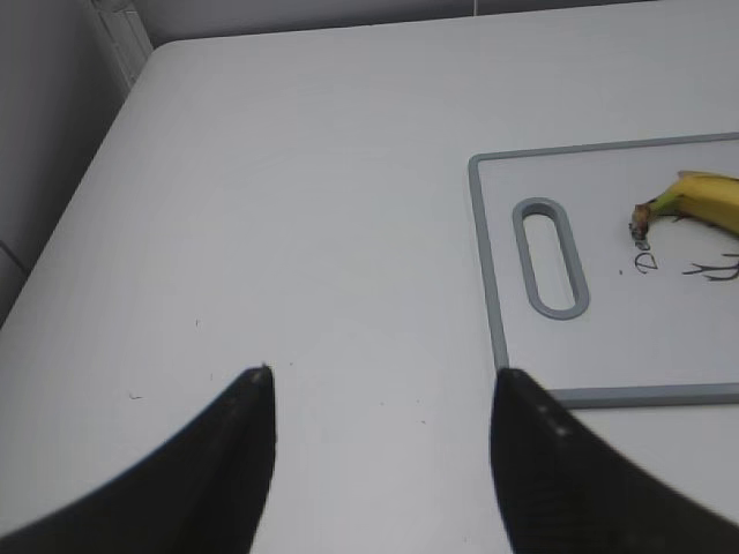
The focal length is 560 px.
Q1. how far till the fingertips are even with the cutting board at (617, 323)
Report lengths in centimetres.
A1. about 23.1 cm

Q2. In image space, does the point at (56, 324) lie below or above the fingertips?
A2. above

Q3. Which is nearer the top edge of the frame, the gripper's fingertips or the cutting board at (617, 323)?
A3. the cutting board at (617, 323)

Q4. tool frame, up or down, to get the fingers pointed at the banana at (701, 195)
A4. down

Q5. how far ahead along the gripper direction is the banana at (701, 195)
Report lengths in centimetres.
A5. about 29.4 cm

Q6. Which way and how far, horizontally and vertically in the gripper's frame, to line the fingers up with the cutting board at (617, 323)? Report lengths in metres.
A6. right: 0.155 m, down: 0.095 m

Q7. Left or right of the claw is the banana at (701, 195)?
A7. right

